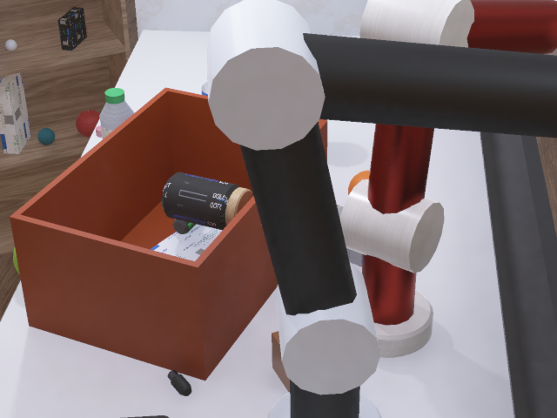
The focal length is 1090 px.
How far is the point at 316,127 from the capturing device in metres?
1.002

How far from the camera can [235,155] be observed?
5.299 feet

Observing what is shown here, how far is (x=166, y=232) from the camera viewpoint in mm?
1594

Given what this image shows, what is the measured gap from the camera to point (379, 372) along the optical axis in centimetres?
133.8

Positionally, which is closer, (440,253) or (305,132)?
(305,132)

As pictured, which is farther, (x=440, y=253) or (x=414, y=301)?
(x=440, y=253)

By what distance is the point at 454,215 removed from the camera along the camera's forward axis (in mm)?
1628

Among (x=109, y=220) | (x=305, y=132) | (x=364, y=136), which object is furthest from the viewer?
(x=364, y=136)

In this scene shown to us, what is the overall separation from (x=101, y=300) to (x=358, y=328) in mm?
390

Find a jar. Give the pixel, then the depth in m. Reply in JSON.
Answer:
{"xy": [203, 200], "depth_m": 1.405}

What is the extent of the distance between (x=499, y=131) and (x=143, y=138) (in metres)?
0.698

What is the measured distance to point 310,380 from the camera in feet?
3.652

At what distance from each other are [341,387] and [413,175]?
10.81 inches

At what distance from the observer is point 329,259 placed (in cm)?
105.8

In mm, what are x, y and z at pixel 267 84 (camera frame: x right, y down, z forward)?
(-9, -106, 928)

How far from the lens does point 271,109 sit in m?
0.941

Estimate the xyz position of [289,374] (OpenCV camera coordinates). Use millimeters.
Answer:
(11, 168, 1107)

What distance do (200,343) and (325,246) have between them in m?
0.310
